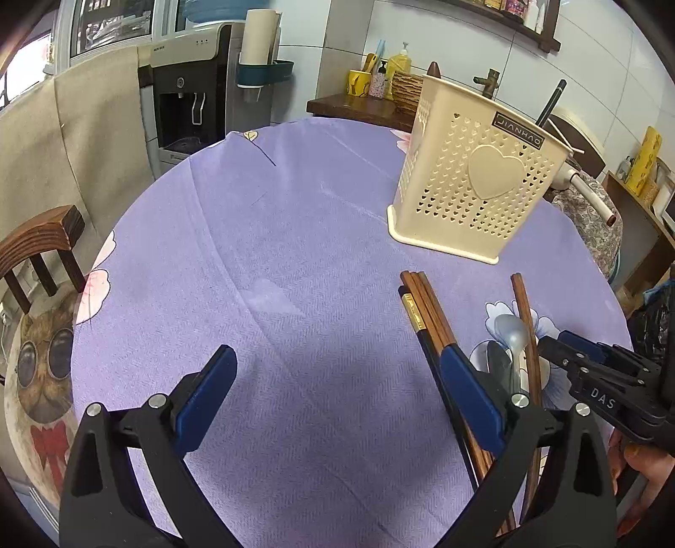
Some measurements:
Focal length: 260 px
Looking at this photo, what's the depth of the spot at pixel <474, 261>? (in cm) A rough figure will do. About 25 centimeters.
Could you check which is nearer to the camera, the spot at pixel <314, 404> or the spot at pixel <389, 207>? The spot at pixel <314, 404>.
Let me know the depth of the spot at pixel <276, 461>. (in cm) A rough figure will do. About 11 centimeters.
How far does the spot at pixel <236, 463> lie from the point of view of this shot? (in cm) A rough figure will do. About 10 centimeters.
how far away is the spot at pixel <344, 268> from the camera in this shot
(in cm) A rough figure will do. About 21 centimeters.
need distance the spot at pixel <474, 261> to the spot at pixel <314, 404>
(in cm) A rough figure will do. About 21 centimeters.
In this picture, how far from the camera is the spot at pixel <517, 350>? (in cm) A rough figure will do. About 18 centimeters.
